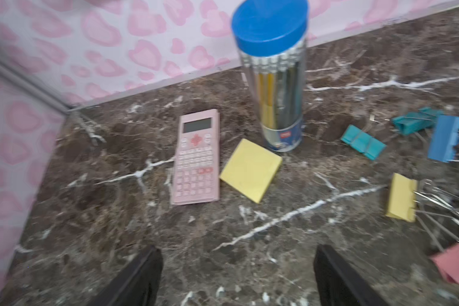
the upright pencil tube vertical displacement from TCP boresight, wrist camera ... 4.2 cm up
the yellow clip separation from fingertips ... 25.7 cm
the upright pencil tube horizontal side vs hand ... right
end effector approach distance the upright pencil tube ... 14.2 cm
